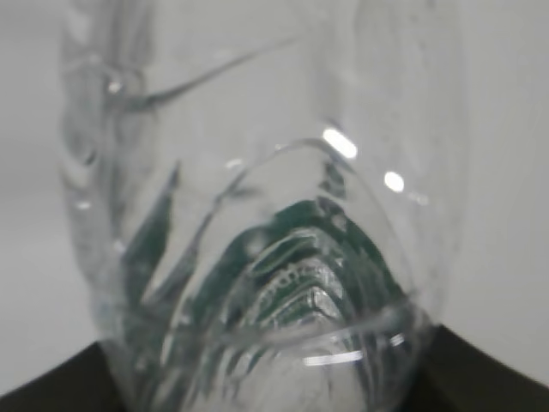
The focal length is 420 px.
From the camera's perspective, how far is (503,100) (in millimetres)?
355

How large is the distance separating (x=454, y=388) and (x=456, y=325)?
337mm

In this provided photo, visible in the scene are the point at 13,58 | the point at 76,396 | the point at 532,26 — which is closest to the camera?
the point at 76,396

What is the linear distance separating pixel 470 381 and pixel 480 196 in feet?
1.082

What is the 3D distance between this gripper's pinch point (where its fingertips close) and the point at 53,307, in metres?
0.248

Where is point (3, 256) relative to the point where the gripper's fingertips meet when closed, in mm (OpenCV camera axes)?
(-166, 15, 139)

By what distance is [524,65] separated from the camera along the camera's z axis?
350 millimetres

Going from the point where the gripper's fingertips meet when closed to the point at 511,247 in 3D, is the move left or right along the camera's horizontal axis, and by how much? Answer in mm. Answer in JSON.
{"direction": "right", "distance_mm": 198}

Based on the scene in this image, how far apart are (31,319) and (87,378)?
0.270 meters

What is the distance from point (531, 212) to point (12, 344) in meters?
0.403

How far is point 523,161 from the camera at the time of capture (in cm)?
35.2

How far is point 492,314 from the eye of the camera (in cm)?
35.8

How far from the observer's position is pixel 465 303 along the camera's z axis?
1.188 ft

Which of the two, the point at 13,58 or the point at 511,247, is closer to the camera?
the point at 13,58

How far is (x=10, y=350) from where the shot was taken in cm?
28.5

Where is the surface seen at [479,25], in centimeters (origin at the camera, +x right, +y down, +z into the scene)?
(17.0, -13.9, 35.7)

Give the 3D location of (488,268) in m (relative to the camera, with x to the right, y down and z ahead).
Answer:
(0.179, 0.066, 0.359)

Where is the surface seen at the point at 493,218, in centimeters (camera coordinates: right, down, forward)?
(18.4, 2.3, 35.9)

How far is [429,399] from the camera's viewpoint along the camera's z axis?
6.7 centimetres

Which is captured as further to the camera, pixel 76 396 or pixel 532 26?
pixel 532 26

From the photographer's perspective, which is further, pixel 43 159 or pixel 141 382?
pixel 43 159

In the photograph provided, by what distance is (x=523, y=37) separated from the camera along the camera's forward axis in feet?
1.148

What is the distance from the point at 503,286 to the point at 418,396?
1.092 feet

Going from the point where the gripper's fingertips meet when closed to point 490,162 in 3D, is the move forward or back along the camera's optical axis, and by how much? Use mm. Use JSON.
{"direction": "forward", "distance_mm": 238}

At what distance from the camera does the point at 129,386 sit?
0.066m

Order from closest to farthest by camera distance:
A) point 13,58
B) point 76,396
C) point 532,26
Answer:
point 76,396, point 13,58, point 532,26
